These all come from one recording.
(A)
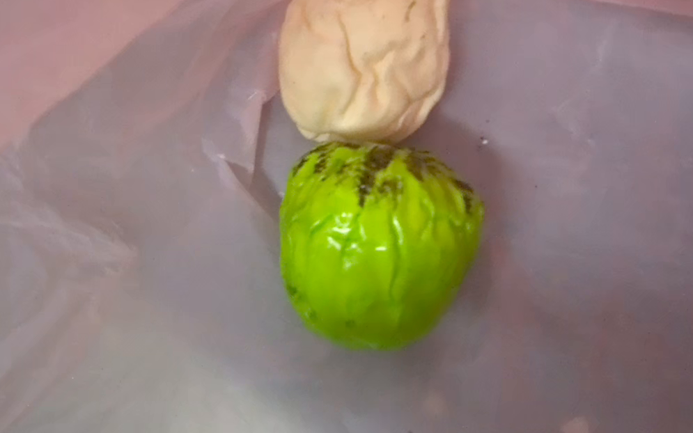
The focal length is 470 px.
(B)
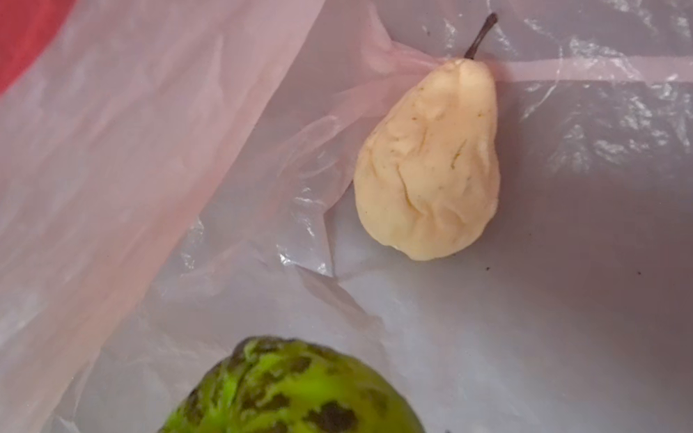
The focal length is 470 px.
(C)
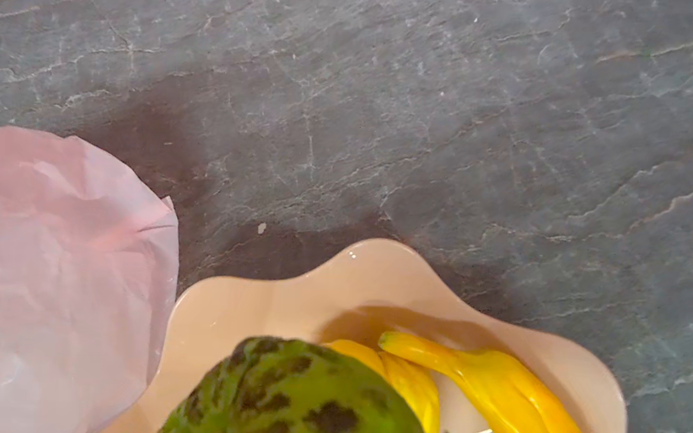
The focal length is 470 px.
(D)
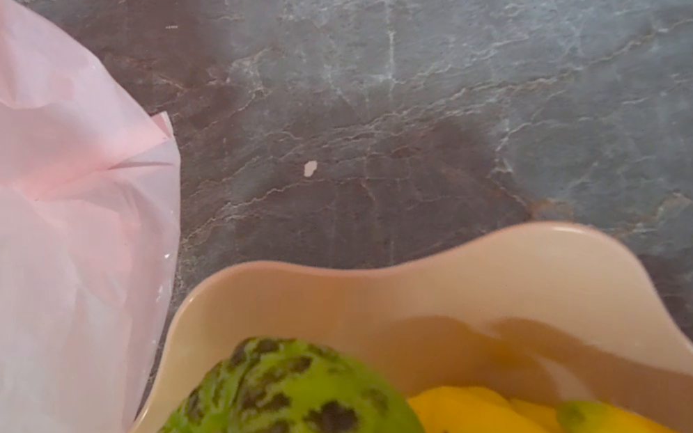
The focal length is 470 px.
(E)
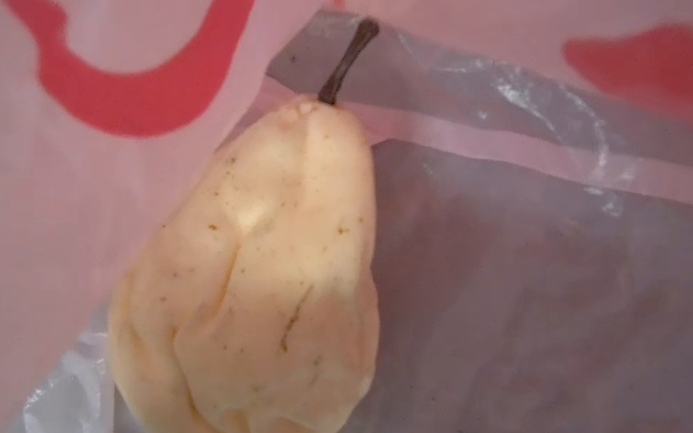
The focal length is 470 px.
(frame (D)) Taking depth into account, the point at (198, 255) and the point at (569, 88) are 17.2 cm apart.
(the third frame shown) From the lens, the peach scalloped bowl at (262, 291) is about 24.0 cm away.
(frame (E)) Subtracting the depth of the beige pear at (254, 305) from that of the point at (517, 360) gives 4.8 cm.
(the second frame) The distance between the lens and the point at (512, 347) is 24.2 cm.
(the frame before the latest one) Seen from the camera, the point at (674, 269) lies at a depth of 20.2 cm.
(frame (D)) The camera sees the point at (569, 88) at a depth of 21.6 cm.
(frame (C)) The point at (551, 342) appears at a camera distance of 21.9 cm.
